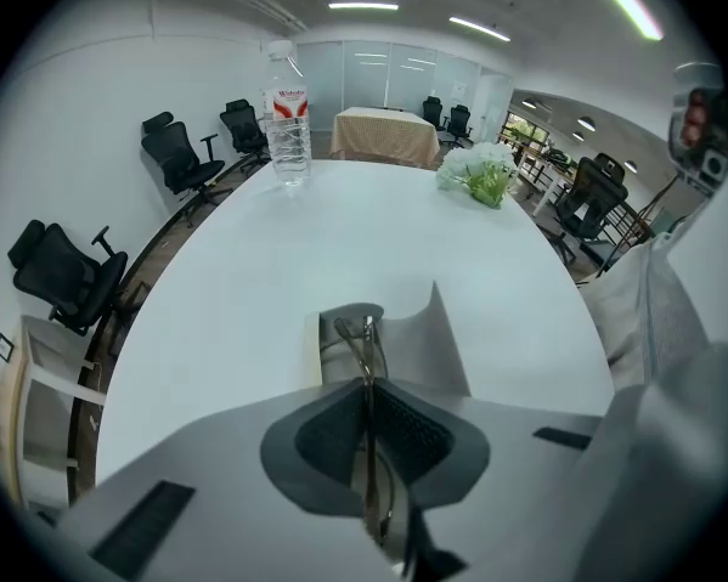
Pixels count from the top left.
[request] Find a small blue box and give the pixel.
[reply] Not visible
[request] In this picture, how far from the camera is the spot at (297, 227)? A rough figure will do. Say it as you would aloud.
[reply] Two hundred twenty-six millimetres
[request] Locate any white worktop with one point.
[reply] (340, 219)
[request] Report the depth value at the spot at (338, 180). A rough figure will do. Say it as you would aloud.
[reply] Three hundred six millimetres
